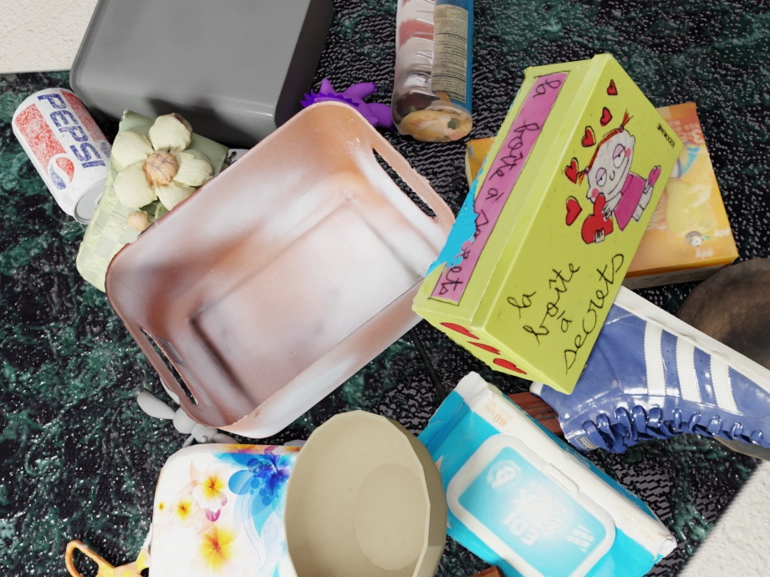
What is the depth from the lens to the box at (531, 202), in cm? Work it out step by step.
Edges: (626, 71), (482, 361)
Actual span across the view ~ 24.2 cm
Apparent span = sqrt((626 - 482)**2 + (361 - 71)**2) = 324 px
Focal length ~ 770 px
Distance = focal length * actual span / apparent span = 770 * 24.2 / 324 = 57.5 cm
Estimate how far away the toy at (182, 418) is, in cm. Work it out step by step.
Edges: (140, 391), (234, 443)
Actual span across the view ~ 10.1 cm
Apparent span = sqrt((234 - 140)**2 + (443 - 391)**2) = 107 px
Distance = focal length * actual span / apparent span = 770 * 10.1 / 107 = 72.7 cm
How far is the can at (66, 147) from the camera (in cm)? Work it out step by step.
Edges: (21, 103), (93, 215)
Actual span across the view ~ 14.0 cm
Apparent span = sqrt((93 - 21)**2 + (215 - 103)**2) = 133 px
Distance = focal length * actual span / apparent span = 770 * 14.0 / 133 = 81.1 cm
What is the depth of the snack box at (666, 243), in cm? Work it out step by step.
Edges: (467, 181), (705, 141)
Actual span across the view ~ 21.4 cm
Apparent span = sqrt((705 - 467)**2 + (181 - 141)**2) = 241 px
Distance = focal length * actual span / apparent span = 770 * 21.4 / 241 = 68.4 cm
